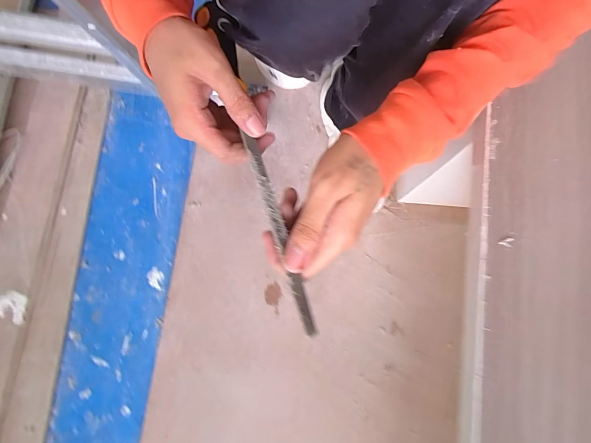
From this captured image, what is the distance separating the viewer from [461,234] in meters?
0.563

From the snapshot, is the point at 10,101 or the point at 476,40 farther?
the point at 10,101

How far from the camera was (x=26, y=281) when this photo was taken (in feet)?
1.850

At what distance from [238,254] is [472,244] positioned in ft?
1.257

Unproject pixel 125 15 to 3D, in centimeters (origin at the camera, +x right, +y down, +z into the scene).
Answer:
(-13.1, -16.0, 24.4)

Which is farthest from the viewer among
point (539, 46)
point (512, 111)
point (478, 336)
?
point (512, 111)

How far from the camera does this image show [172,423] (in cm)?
49.5

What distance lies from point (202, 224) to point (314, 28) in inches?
16.55

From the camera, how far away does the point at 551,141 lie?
284 millimetres

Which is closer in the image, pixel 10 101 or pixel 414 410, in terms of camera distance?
pixel 414 410

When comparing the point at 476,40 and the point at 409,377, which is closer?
the point at 476,40

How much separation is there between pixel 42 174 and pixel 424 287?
0.730m

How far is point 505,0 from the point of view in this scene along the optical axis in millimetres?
218

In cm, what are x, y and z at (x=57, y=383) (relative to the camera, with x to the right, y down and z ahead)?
(-41.2, 28.1, 54.7)

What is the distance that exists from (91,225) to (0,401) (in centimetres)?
32.0

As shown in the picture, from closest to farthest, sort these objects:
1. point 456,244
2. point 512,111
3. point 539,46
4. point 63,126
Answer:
point 539,46 < point 512,111 < point 456,244 < point 63,126

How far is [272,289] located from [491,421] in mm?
362

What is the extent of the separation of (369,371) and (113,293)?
47.6cm

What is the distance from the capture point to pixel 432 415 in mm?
504

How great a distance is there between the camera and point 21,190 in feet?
1.932

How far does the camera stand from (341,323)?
53.2 cm

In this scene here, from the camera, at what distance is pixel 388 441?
1.639ft

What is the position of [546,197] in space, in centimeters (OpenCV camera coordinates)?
(21.7, -2.1, 27.3)
